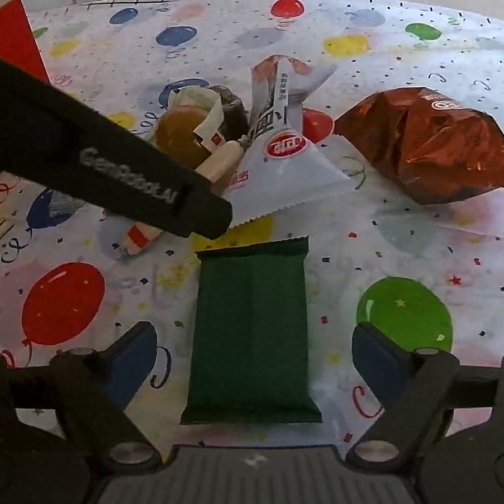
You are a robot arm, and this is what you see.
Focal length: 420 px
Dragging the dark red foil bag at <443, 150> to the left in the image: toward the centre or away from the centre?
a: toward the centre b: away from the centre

a

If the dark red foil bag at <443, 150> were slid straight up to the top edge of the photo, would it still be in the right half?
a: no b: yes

b

